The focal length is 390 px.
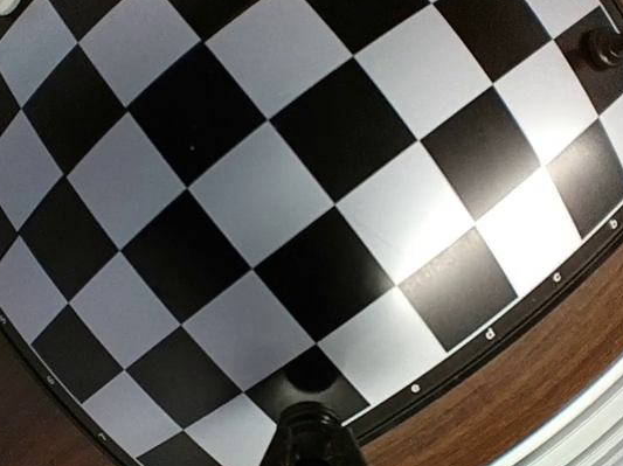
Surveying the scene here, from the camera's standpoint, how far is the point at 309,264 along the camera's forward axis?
0.387 ft

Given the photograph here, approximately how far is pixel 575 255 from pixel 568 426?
9.8 centimetres

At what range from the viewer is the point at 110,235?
0.383 ft

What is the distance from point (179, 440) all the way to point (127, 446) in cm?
2.5

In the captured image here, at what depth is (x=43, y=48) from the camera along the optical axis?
105mm

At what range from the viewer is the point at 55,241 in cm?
11.7

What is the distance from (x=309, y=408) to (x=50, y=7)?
0.157 meters

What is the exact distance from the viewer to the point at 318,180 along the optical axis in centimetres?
11.4

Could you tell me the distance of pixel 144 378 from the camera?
0.126 m

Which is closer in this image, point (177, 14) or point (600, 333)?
point (177, 14)

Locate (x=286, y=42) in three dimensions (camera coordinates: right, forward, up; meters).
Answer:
(-0.007, 0.107, 0.056)

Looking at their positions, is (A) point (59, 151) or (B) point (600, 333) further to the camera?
(B) point (600, 333)

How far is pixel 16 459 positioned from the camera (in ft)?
0.514

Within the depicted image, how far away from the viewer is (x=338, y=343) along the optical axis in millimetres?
123

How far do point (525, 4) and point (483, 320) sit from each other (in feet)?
0.355

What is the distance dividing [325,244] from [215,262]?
0.034m

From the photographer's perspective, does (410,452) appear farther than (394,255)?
Yes

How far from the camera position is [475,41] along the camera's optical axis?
10.6 centimetres

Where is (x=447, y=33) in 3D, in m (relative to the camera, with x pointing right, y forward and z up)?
(0.042, 0.106, 0.061)

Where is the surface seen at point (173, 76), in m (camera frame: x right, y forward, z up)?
(-0.042, 0.108, 0.048)
